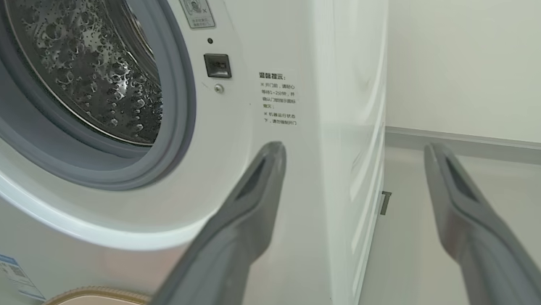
Q: What's the depth of point 360,65 in this frame?
A: Relative to the camera, point 360,65 sits at a depth of 38.2 centimeters.
Q: Estimate how far from the lens point 408,198 is.
A: From where the picture was taken, point 408,198 is about 79.0 centimeters away.
Q: From the camera, how far is point 96,208?
A: The camera is separated from point 96,208 by 48.7 centimeters.
Q: Tell me which of point 58,17 and point 183,5 sits nearer to the lens.
A: Comparing how far point 58,17 and point 183,5 are from the camera, the nearer is point 183,5.
Q: Am I right that point 339,115 is closer to the camera than point 372,71, or not? (Y/N)
A: Y
